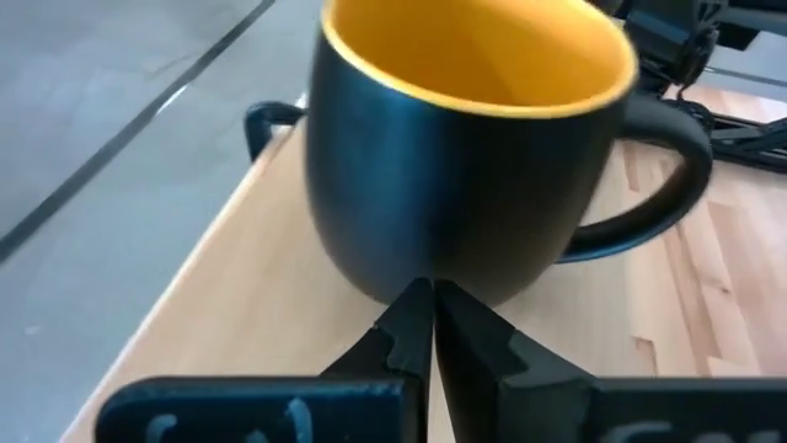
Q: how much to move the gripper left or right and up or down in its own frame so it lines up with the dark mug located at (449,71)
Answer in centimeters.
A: Right: 0.9 centimeters, then up: 5.9 centimeters.
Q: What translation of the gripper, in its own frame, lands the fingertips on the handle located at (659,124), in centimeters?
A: Right: 6.6 centimeters, then up: 4.4 centimeters, then forward: 2.2 centimeters.
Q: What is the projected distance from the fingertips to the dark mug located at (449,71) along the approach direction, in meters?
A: 0.059 meters.
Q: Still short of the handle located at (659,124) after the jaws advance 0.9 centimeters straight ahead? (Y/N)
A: Y.
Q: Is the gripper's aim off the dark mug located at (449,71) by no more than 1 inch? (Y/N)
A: N.
